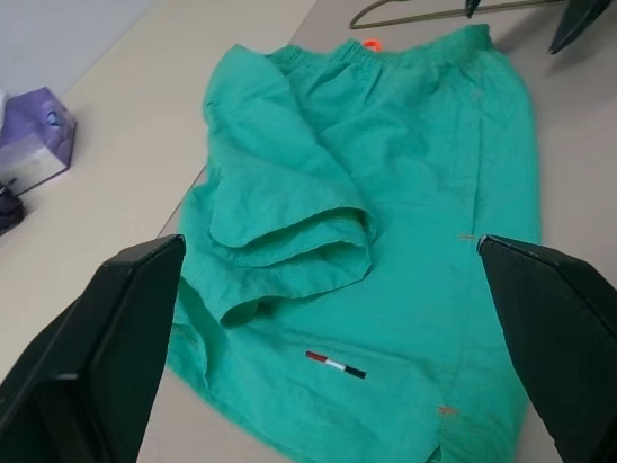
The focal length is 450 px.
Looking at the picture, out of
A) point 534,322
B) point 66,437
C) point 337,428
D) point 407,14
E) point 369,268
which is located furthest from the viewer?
point 407,14

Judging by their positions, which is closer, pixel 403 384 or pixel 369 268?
pixel 403 384

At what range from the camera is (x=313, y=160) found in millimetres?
339

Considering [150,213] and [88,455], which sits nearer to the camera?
[88,455]

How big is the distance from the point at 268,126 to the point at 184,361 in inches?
8.01

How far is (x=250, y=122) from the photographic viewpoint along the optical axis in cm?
39.4

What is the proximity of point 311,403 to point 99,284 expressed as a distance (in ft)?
0.615

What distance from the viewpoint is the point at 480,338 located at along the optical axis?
234 mm

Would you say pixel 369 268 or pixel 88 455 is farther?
pixel 369 268

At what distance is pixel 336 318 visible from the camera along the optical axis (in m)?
0.267

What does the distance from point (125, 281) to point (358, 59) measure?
39.5 cm

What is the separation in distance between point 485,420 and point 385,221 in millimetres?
137

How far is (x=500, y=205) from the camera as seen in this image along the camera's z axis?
279 mm

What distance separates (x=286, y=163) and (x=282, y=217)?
0.074m

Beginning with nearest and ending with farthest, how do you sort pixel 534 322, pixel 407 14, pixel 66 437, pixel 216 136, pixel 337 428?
pixel 66 437 < pixel 534 322 < pixel 337 428 < pixel 216 136 < pixel 407 14

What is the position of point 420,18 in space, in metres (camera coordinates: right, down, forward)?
(0.115, -0.221, 0.460)

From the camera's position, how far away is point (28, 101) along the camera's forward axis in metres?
0.540

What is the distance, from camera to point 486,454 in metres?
0.198

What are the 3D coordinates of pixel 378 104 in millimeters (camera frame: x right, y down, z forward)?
(57, -104, 364)

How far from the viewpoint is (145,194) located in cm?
42.9

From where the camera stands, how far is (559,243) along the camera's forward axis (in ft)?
0.831

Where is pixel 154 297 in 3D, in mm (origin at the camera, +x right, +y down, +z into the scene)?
(-29, 13, 82)

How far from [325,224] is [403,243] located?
0.051 m
